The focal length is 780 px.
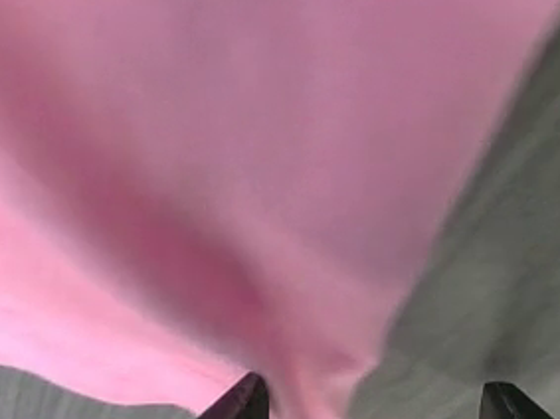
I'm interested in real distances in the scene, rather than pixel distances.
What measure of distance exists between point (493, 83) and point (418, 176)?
0.02 meters

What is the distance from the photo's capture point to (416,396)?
0.526 ft

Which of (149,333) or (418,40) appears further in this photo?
(149,333)

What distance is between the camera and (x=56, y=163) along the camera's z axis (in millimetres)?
128

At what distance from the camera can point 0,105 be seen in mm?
121

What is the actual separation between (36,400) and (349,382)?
0.324 ft

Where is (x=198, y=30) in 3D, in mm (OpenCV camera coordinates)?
(-10, -23, 107)

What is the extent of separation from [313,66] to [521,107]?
0.03 meters

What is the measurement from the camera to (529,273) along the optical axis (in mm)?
124

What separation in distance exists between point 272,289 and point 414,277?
0.085 feet

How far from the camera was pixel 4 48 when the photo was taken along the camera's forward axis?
0.380 feet

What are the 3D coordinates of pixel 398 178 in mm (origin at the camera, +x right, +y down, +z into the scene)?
(18, -5, 118)

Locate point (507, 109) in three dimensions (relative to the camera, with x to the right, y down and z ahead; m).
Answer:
(0.031, -0.014, 0.104)

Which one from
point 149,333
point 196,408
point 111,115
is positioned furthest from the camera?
point 196,408

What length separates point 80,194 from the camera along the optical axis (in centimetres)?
13.2

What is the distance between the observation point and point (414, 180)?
117mm

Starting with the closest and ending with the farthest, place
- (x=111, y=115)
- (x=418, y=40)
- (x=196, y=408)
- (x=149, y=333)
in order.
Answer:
(x=418, y=40) < (x=111, y=115) < (x=149, y=333) < (x=196, y=408)

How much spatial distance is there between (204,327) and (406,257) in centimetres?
4.2

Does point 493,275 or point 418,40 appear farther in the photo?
point 493,275

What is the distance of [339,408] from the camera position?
16.2 cm

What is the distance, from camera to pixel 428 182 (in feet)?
0.38

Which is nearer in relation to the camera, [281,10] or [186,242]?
[281,10]
